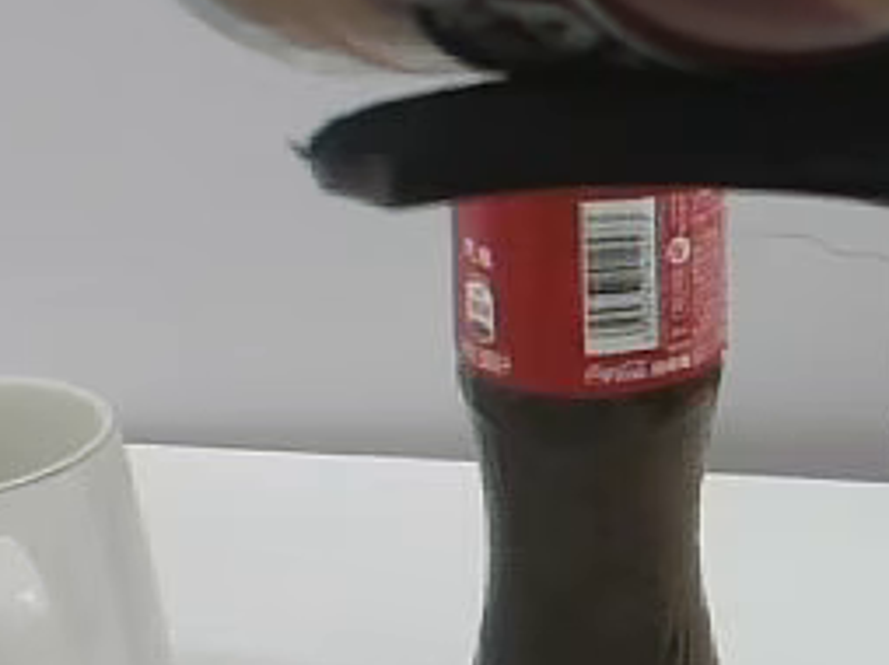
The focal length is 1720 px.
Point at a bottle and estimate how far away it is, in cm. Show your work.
Location: (593, 295)
Edge pixels: (486, 509), (699, 504)
Size in pixels = sqrt((699 - 486)^2 + (509 - 504)^2) = 213 px
Real size ≈ 4.9 cm
Depth = focal length * real size / size in pixels = 1720 * 4.9 / 213 = 39.6 cm
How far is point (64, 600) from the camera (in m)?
0.40
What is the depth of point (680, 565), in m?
0.40
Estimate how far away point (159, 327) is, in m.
0.63
